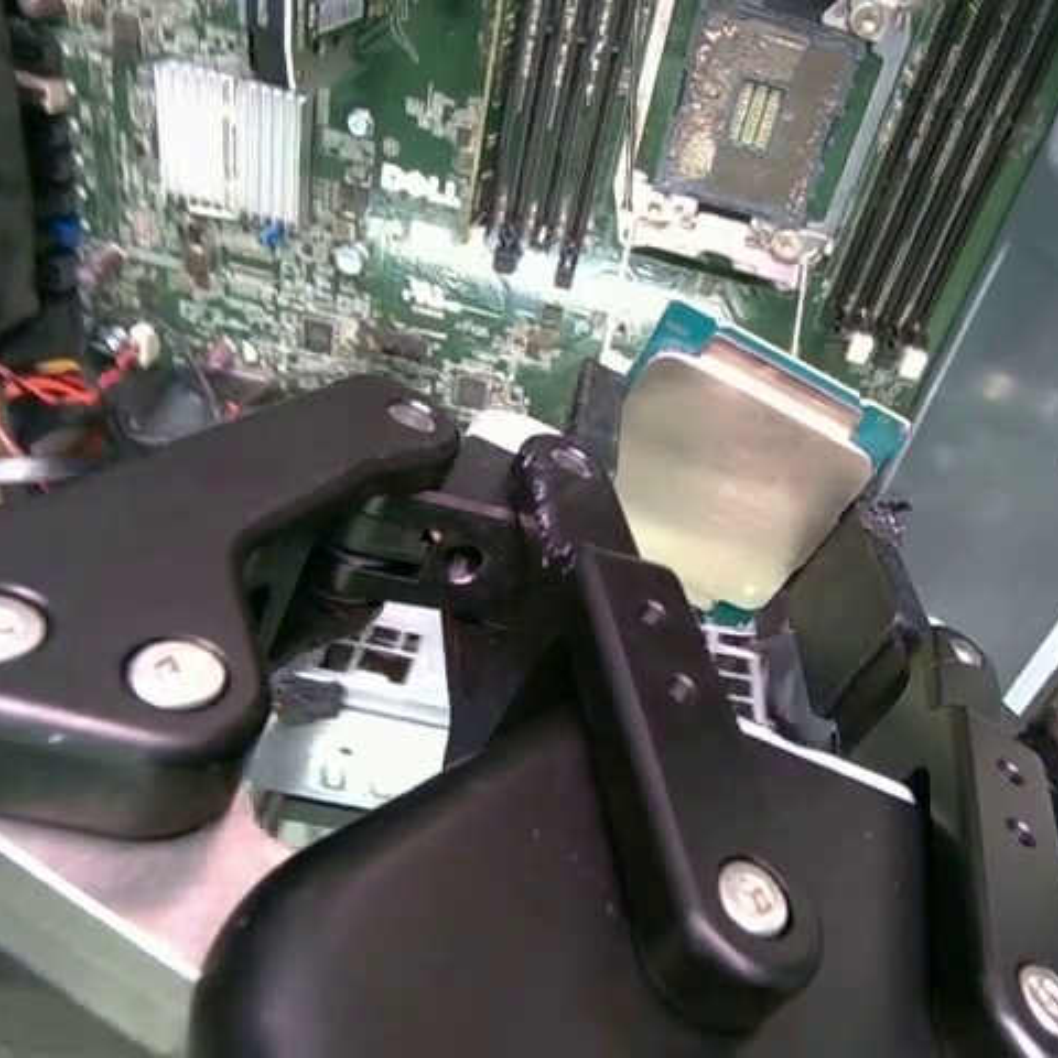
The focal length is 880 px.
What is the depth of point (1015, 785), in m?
0.09
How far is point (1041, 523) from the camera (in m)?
0.23
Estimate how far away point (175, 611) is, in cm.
6.4
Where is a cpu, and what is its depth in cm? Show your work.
Position in the image: (732, 474)
Edges: (619, 409), (831, 527)
Span in pixels = √((831 − 619)² + (527 − 409)²) = 243 px
Real span ≈ 4.0 cm
Depth = focal length × real span ÷ span in pixels = 880 × 4.0 ÷ 243 = 14.5 cm
